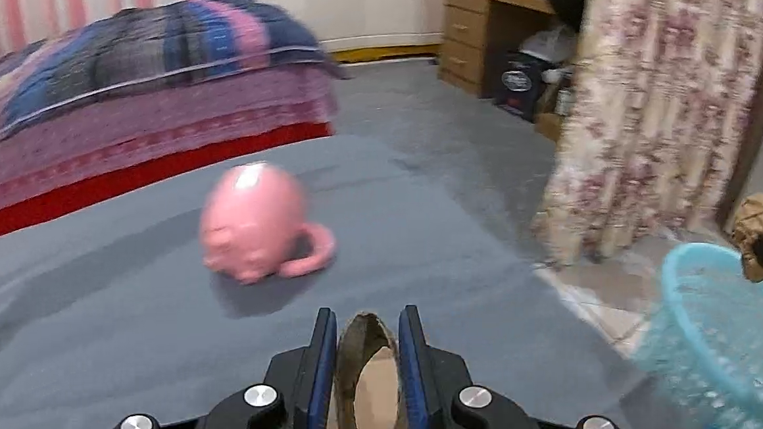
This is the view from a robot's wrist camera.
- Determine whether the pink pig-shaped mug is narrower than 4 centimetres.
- Nope.
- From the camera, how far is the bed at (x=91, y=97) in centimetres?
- 90.0 centimetres.
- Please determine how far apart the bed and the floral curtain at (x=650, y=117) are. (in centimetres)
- 143.4 centimetres.
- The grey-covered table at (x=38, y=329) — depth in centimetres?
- 25.4 centimetres.
